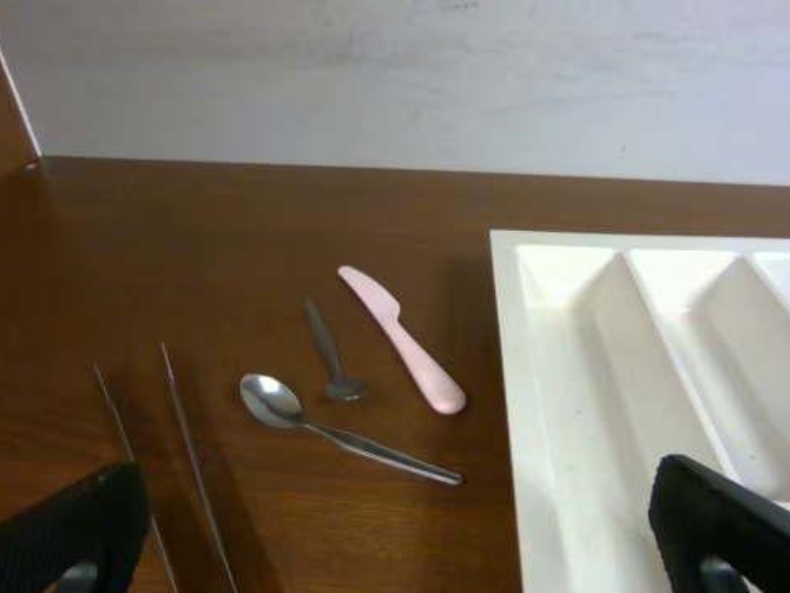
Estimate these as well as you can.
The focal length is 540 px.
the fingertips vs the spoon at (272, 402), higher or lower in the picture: Lower.
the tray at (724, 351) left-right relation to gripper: Right.
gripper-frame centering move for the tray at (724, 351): Right 8.6 inches, then down 4.7 inches.
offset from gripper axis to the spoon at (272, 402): Left 3.2 inches, then down 5.1 inches.
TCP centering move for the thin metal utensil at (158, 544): Left 4.6 inches, then down 5.7 inches.
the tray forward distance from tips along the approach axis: 9.4 inches.
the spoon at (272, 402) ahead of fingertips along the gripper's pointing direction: 7.7 inches.
